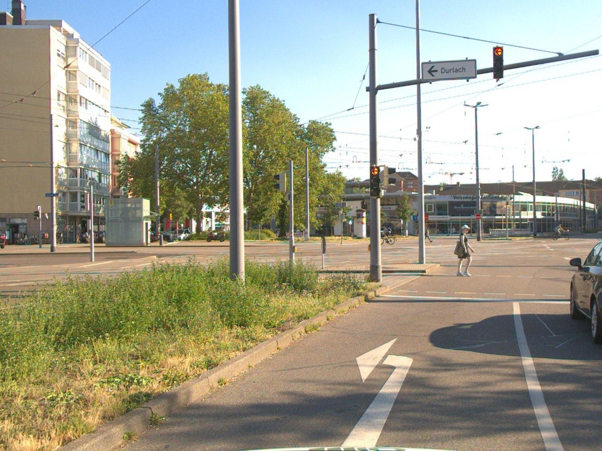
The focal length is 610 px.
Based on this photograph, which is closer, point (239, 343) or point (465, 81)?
point (239, 343)

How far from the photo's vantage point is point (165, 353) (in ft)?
22.7

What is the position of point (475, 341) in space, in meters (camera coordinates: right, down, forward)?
(2.38, 1.51, 8.21)

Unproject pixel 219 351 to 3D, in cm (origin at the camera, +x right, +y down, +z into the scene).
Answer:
(-92, 136, 689)

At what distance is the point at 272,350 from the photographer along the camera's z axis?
281 inches

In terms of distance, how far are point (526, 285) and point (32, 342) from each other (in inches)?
525

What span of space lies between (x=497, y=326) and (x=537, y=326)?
0.65 meters

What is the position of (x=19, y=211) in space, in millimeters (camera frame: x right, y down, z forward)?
(-30579, -1506, 67316)

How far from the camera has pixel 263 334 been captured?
7966mm

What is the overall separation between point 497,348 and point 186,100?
228 feet

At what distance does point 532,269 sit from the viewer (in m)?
22.7

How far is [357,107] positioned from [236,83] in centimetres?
1149

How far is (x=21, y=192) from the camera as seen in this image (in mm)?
67624

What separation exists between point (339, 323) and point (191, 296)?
101 inches

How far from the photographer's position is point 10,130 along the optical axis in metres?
67.3

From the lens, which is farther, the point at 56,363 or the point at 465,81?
the point at 465,81

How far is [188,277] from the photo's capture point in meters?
11.0

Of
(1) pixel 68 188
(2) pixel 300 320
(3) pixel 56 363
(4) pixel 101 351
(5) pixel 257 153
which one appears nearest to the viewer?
(3) pixel 56 363

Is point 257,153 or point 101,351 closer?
point 101,351

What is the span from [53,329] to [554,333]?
6.80 metres

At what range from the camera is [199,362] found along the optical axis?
6363 mm

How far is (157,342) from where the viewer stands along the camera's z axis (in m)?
8.02

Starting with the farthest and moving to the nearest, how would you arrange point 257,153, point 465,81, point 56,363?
point 257,153 → point 465,81 → point 56,363
